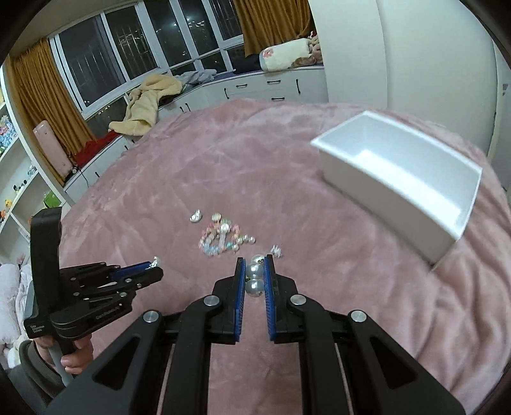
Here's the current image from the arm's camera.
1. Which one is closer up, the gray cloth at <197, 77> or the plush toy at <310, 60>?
The plush toy.
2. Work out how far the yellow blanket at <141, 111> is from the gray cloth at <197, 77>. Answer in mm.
Approximately 739 millimeters.
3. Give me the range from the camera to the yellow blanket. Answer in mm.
Approximately 1457 millimeters.
